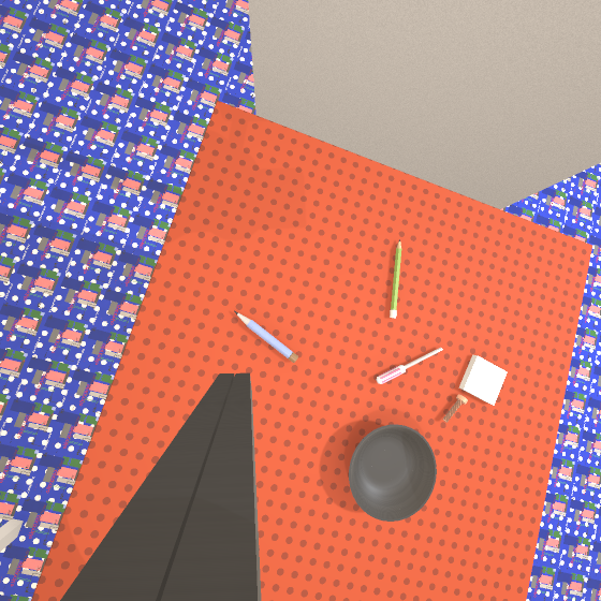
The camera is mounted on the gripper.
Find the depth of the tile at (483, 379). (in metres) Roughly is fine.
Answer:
0.41 m.
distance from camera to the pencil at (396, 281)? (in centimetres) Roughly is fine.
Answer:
41 cm.
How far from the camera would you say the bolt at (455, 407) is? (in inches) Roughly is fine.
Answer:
16 in.
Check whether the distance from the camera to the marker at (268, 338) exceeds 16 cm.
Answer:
Yes.
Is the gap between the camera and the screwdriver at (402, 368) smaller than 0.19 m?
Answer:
No.
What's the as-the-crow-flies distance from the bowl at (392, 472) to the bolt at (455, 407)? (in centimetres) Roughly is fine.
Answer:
15 cm.
